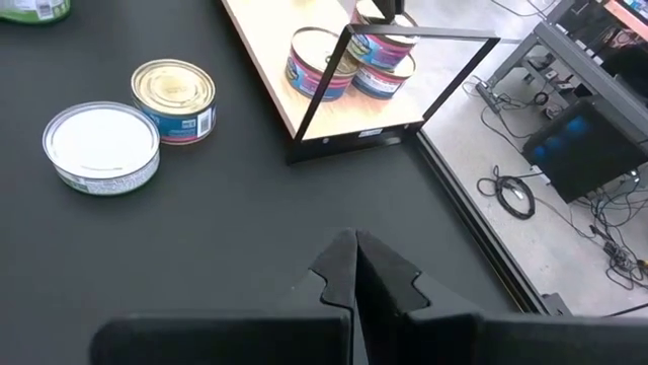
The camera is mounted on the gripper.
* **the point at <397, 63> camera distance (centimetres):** 39.9
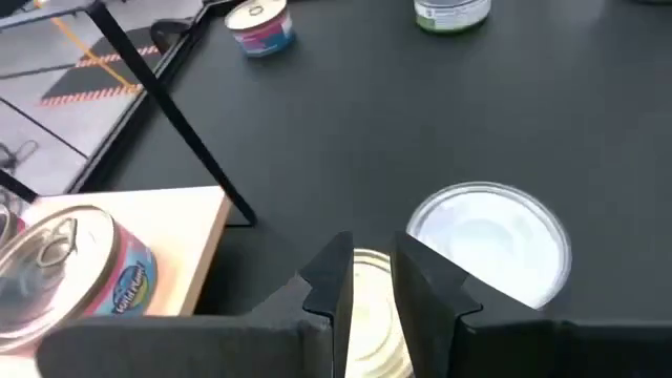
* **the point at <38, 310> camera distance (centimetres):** 17.2
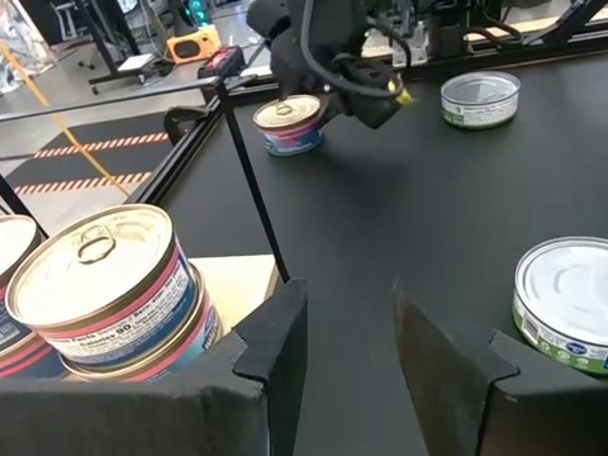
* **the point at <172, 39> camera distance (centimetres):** 375.5
